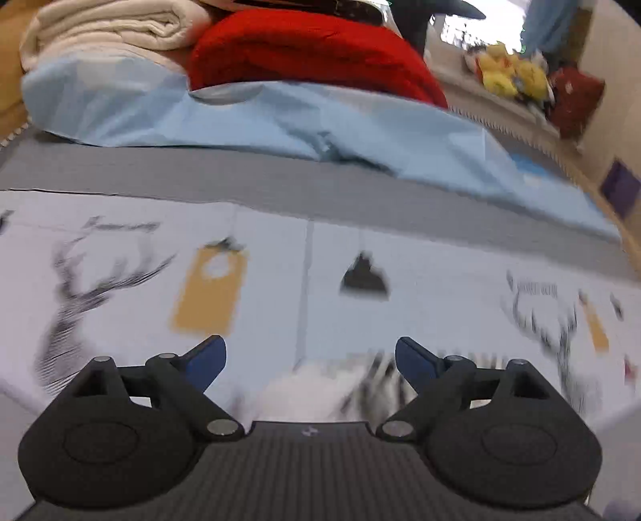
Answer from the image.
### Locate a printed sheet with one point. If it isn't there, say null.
(280, 289)

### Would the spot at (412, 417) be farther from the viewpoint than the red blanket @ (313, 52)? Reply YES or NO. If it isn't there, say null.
NO

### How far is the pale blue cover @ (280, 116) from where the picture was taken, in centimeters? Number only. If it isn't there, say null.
52.8

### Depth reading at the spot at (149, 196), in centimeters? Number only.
39.3

